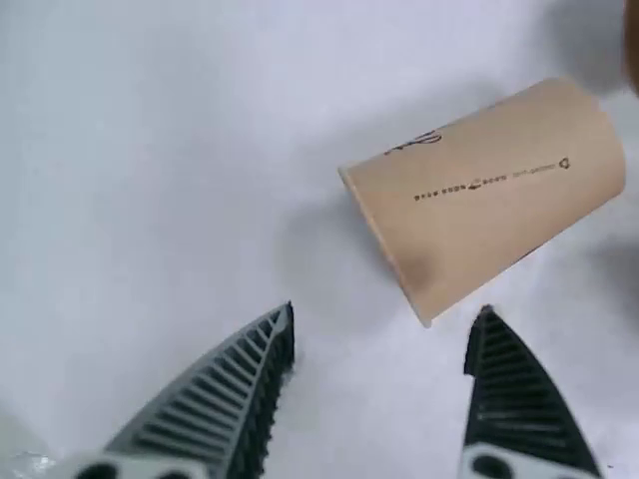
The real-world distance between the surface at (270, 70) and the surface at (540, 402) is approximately 190 mm.
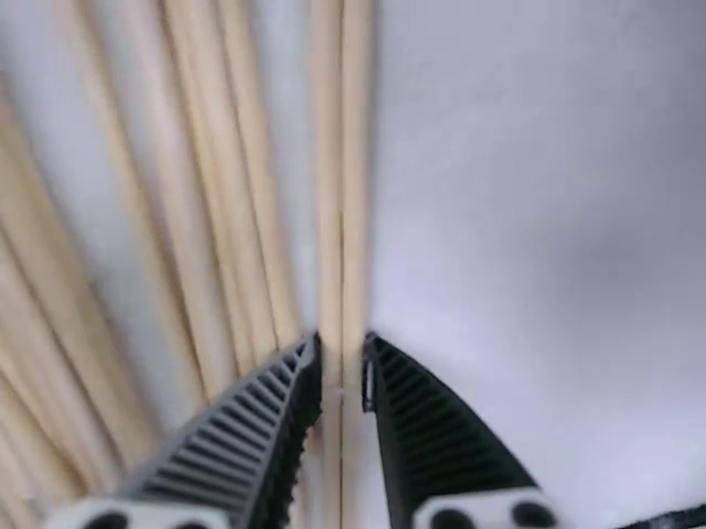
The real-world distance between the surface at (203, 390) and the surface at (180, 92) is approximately 92 mm.
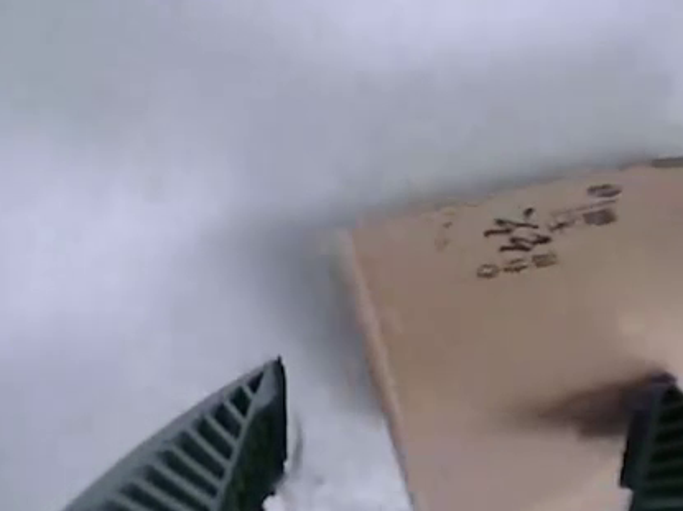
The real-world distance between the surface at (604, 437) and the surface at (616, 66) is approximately 75 mm.
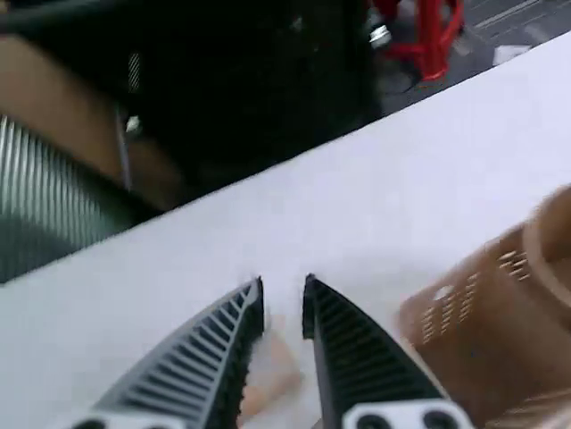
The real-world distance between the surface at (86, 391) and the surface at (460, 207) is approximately 382 mm.
